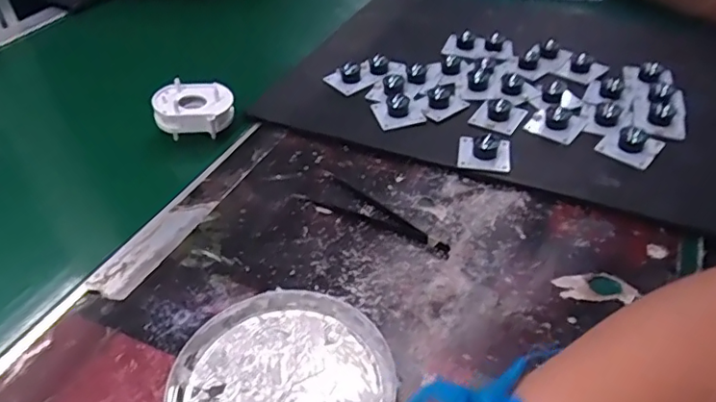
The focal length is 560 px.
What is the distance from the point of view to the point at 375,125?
1.727 ft

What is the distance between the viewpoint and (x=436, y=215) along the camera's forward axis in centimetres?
43.8

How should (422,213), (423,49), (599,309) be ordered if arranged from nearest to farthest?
(599,309)
(422,213)
(423,49)

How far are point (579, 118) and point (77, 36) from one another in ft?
2.328

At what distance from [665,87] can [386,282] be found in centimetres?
34.2

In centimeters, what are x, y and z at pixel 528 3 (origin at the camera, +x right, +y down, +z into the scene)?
(25.1, -29.0, 82.3)

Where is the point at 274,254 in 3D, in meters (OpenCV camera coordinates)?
(-0.061, 0.039, 0.412)

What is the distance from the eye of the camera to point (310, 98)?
0.574 metres

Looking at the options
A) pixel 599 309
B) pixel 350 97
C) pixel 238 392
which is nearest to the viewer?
pixel 238 392

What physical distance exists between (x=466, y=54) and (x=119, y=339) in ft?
1.501

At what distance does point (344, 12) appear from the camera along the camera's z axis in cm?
80.1

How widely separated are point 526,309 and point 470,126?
0.207 m

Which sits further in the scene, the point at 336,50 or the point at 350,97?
the point at 336,50

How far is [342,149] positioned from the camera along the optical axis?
0.505 metres

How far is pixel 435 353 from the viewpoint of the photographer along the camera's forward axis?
345mm

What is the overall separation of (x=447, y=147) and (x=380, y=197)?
8.4cm

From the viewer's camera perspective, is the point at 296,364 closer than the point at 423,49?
Yes

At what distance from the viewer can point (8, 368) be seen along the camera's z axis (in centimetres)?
34.8

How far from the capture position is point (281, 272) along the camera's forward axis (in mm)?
400

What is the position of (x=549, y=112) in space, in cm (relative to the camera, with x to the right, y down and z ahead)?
(17.5, -8.1, 51.0)

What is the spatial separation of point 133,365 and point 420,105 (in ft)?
1.102

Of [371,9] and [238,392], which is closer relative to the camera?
[238,392]

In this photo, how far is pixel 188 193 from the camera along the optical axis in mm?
464
